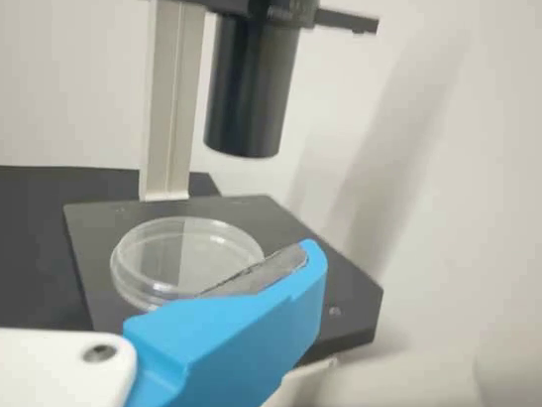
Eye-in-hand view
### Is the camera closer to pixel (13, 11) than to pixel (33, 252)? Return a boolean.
False

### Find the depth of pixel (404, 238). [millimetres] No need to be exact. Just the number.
371

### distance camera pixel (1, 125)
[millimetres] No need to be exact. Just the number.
804

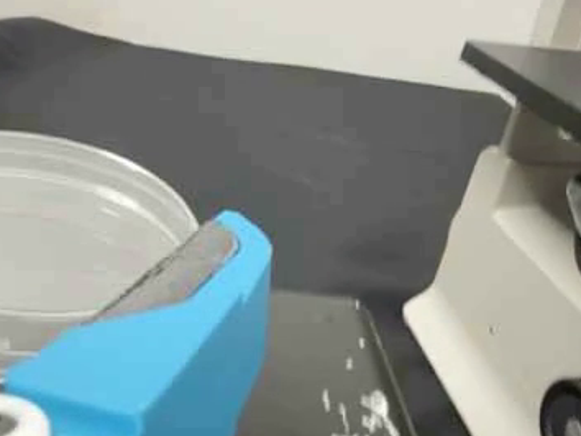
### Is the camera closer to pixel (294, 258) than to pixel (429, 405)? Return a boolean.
False

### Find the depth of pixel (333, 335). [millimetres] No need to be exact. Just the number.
236

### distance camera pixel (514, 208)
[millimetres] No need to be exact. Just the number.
403

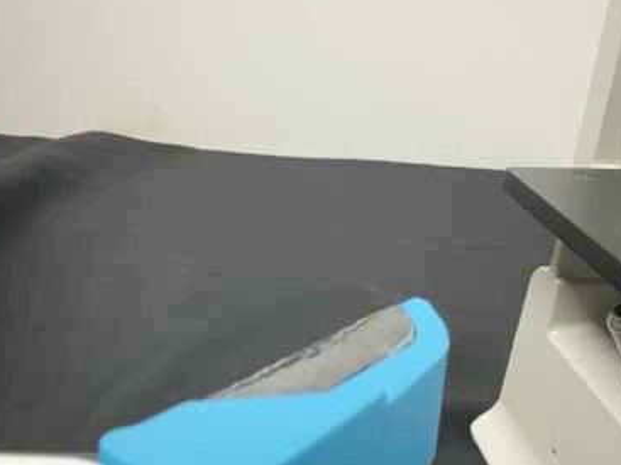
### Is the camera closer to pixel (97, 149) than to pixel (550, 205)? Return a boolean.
False

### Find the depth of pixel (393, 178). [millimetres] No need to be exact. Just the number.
934

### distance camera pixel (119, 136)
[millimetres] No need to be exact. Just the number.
977

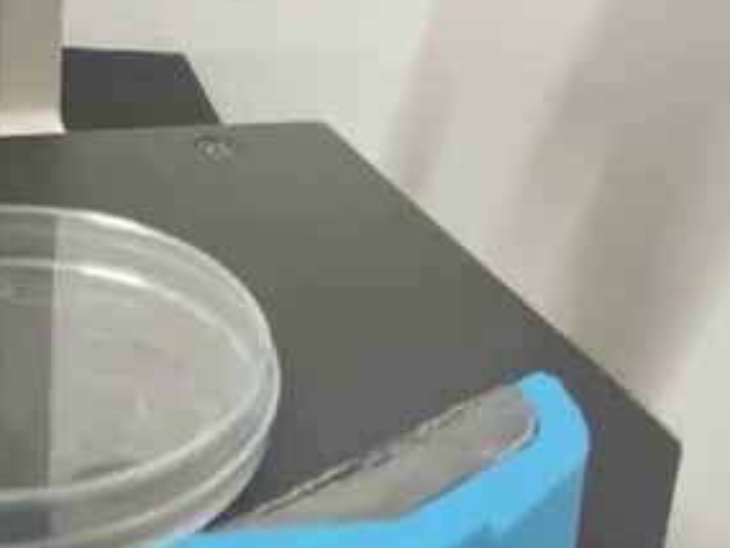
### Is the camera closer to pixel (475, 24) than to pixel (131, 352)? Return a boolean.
False

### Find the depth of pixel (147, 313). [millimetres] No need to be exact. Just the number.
206

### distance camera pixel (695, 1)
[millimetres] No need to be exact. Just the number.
308

